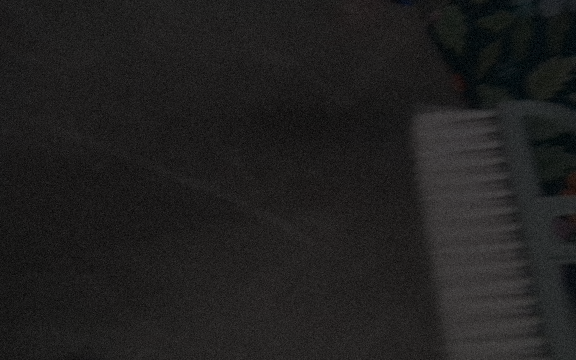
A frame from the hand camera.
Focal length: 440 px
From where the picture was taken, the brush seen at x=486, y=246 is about 16.6 centimeters away.
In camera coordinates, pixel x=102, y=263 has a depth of 27.4 centimeters.
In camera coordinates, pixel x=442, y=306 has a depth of 16.4 centimeters.
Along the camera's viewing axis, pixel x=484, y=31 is 66.6 centimeters out.
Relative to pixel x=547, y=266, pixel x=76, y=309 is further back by 9.3 centimeters.
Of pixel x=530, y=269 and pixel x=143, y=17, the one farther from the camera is pixel x=143, y=17.
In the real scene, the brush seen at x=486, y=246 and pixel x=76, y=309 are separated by 22.2 centimeters, point to point.
